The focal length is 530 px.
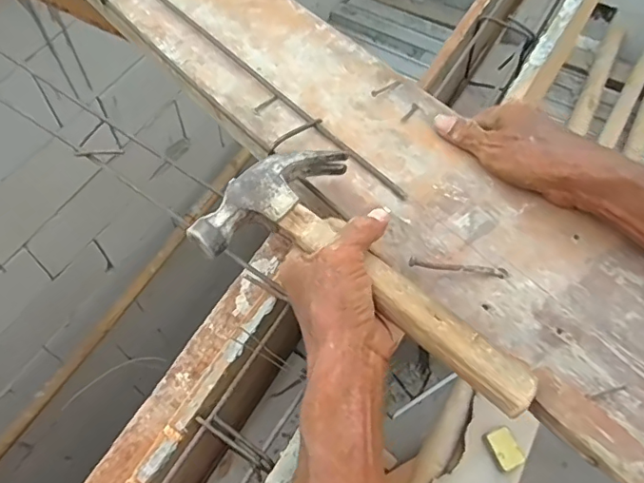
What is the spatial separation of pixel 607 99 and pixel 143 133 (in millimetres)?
1771

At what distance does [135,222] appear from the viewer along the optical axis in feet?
5.754

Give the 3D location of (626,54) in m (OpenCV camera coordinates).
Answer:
(1.335, -0.823, 2.427)

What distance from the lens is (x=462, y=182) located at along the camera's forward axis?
17.69 inches

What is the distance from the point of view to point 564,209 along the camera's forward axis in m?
0.431

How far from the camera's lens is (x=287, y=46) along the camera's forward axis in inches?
21.34

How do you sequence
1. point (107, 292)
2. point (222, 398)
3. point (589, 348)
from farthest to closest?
point (107, 292), point (222, 398), point (589, 348)

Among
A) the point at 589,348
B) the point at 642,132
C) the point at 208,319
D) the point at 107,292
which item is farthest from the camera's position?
the point at 642,132

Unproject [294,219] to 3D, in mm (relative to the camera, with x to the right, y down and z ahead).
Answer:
(-21, -16, 387)

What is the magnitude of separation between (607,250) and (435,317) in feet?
0.532

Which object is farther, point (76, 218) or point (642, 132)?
point (642, 132)

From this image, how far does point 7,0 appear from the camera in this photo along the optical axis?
1013 millimetres

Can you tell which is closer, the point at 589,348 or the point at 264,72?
the point at 589,348

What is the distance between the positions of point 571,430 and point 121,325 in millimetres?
2092

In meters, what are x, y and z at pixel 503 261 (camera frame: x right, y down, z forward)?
(0.136, 0.015, 0.407)

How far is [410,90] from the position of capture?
1.674ft

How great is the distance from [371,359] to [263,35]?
0.373 m

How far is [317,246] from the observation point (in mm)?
374

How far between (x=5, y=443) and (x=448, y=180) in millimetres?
1571

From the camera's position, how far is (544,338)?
1.239 ft

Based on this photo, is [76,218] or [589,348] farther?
[76,218]

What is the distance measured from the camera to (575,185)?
40.1 cm

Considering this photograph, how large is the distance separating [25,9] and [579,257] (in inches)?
44.43
